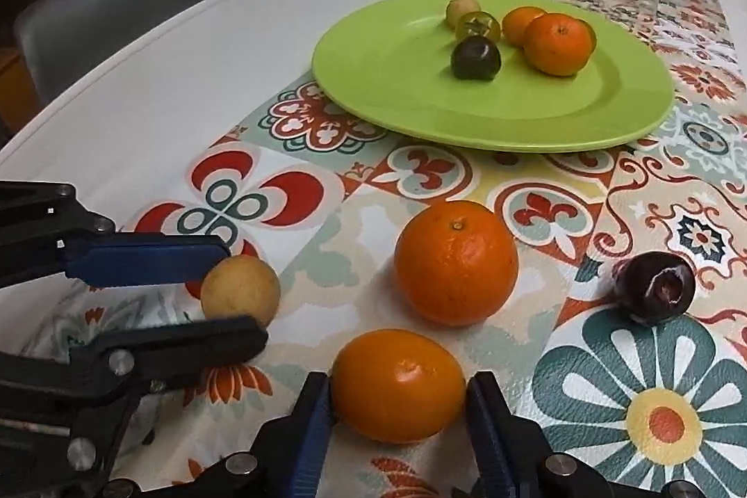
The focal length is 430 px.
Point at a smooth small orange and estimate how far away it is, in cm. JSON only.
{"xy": [397, 386], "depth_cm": 10.3}
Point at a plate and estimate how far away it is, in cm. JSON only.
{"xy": [394, 94], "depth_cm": 21.3}
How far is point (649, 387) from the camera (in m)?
0.123
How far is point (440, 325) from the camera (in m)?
0.143
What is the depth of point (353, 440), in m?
0.122
